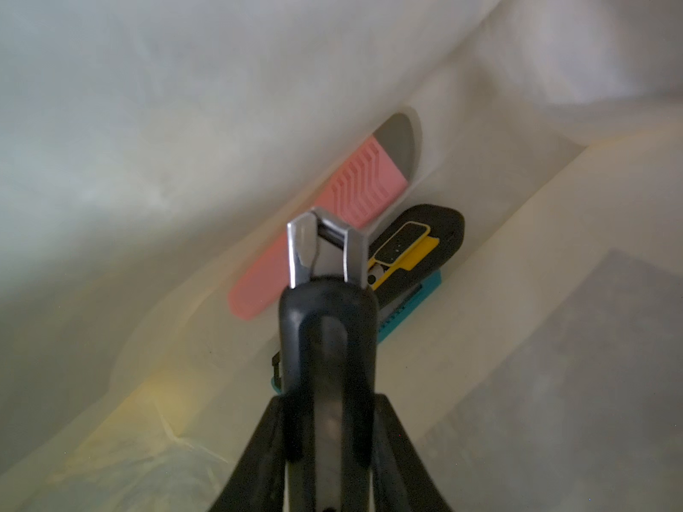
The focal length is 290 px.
the yellow-and-black cutter seen at column 415, row 248 z distance from camera:
174 mm
Euclidean distance the yellow-and-black cutter seen at column 415, row 248 to the art knife seen at column 326, row 310:
115 mm
farther from lens, the art knife seen at column 326, row 310 or the point at column 112, row 469:
The point at column 112, row 469
less depth (the point at column 470, row 200 vs the point at column 288, row 351):
The point at column 288, row 351
range to the point at column 176, row 484:
161 mm
the point at column 269, row 491 distance from viewpoint:
57 mm
the point at column 380, row 224 camera distance:
184 mm
line length the point at column 112, row 469 to the point at column 288, row 351:
161 mm
